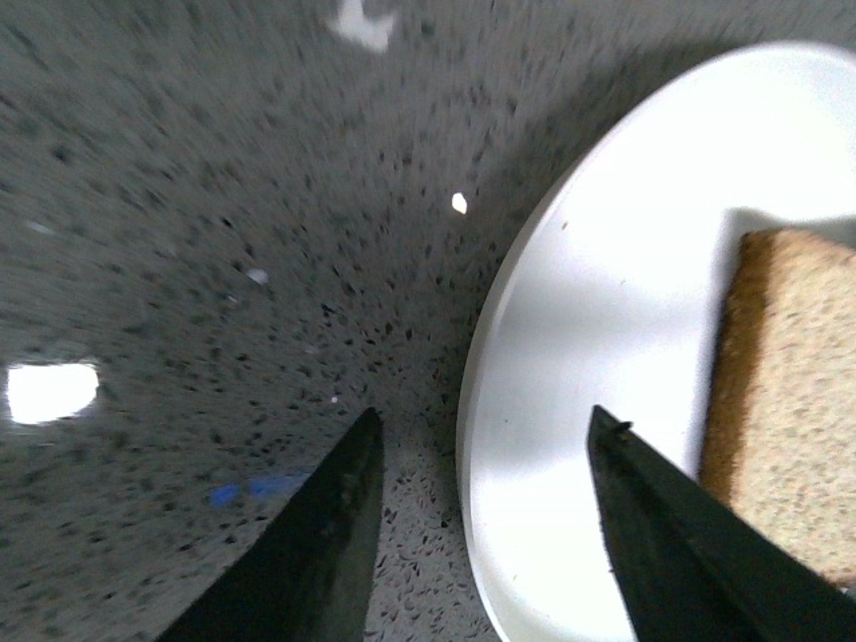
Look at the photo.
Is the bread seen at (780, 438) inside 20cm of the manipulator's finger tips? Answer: Yep.
